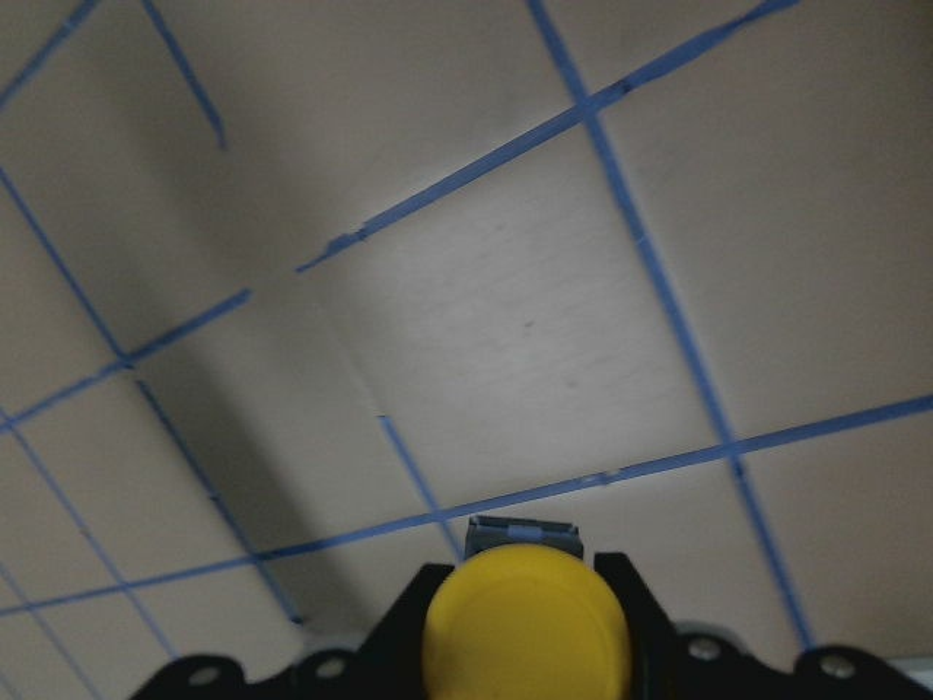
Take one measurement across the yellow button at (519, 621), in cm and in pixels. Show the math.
Actual size ≈ 3.8 cm
Edges: (426, 621), (624, 621)
Size in pixels = 624 - 426 = 198 px
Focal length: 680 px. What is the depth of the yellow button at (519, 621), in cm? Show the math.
Distance = focal length * actual size / size in pixels = 680 * 3.8 / 198 = 13.1 cm
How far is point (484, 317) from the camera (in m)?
0.484
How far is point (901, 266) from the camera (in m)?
0.374
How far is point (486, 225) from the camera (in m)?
0.454
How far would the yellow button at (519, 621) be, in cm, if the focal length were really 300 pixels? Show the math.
Distance = focal length * actual size / size in pixels = 300 * 3.8 / 198 = 5.8 cm
